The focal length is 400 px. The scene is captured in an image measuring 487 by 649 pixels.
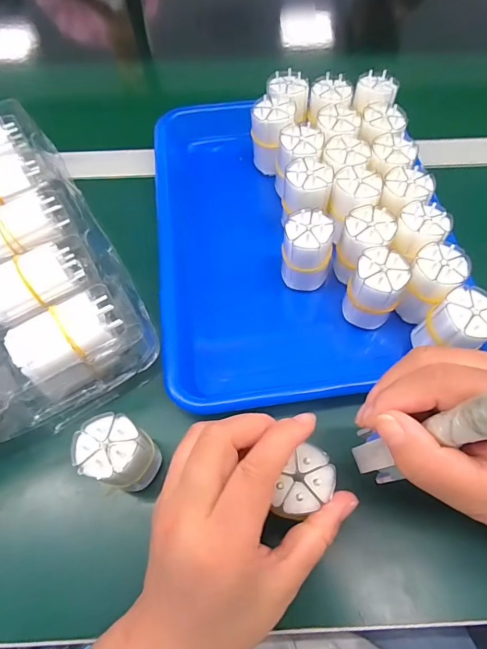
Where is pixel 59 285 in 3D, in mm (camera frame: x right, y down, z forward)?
(-126, -25, 283)

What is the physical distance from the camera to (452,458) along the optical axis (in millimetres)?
162

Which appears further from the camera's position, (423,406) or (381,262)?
(381,262)

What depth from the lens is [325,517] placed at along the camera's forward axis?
19.7 cm

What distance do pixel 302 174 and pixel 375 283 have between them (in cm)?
11.5

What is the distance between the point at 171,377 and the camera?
28.5 cm

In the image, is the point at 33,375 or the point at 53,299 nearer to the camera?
the point at 33,375

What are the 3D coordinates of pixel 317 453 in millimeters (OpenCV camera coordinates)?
(40, 71, 211)

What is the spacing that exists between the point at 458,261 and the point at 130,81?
1598 mm

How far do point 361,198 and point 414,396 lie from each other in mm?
191

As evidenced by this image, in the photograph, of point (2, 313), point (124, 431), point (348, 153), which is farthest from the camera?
point (348, 153)

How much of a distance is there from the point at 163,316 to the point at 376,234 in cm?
17.1

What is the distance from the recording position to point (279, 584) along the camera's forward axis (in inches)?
7.16

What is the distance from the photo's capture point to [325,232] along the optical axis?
29.9cm

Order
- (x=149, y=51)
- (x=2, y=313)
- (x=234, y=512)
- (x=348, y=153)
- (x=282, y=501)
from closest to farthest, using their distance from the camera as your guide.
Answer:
(x=234, y=512) → (x=282, y=501) → (x=2, y=313) → (x=348, y=153) → (x=149, y=51)

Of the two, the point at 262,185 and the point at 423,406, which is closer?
the point at 423,406

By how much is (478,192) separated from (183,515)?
1.045 metres

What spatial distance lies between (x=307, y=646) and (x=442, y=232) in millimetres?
340

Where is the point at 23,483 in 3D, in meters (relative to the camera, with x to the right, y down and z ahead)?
(-0.159, 0.116, 0.287)

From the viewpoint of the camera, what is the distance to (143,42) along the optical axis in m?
1.216

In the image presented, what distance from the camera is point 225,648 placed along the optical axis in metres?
0.177

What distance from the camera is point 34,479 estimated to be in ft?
0.936

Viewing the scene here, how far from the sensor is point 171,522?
0.593 ft
